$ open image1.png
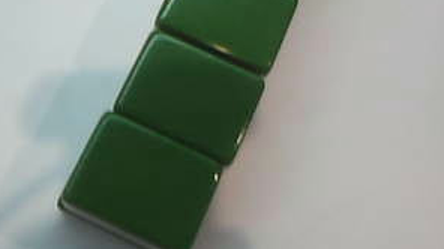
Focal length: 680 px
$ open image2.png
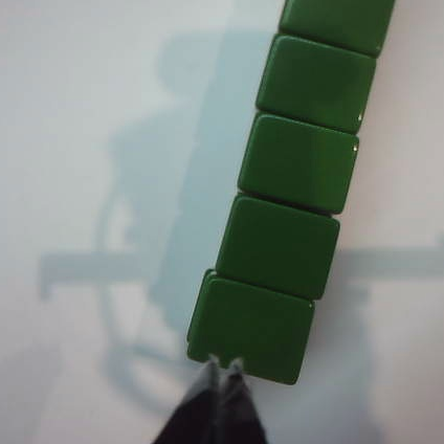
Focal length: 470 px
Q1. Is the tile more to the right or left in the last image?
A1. right

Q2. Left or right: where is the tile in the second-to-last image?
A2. left

